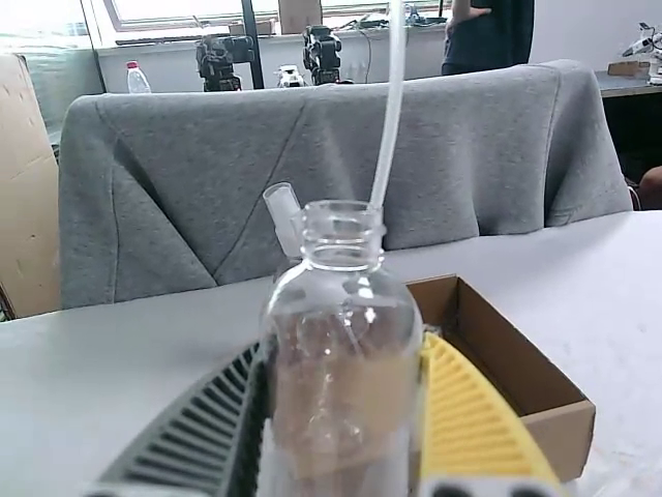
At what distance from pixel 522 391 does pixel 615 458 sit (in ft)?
0.189

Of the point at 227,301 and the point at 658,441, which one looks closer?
the point at 658,441

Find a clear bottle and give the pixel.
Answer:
[341, 352]

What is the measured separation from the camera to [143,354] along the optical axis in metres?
0.386

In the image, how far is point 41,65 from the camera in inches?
49.61

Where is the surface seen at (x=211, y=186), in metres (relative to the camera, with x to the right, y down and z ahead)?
(-0.103, -0.054, 0.399)

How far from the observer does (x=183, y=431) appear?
87 millimetres

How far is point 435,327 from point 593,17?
223.8cm

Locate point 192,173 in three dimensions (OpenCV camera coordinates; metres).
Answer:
(-0.116, -0.064, 0.390)

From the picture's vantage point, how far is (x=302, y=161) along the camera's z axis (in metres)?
0.397

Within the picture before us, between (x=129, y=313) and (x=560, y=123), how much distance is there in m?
0.438

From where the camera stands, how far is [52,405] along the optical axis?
337 mm

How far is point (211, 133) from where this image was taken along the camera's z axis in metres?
0.369

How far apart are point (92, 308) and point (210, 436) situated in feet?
1.388

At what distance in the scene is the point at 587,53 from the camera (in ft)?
6.833

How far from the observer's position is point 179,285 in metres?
0.450

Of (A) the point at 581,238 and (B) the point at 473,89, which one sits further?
(A) the point at 581,238

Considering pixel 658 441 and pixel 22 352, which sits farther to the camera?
pixel 22 352
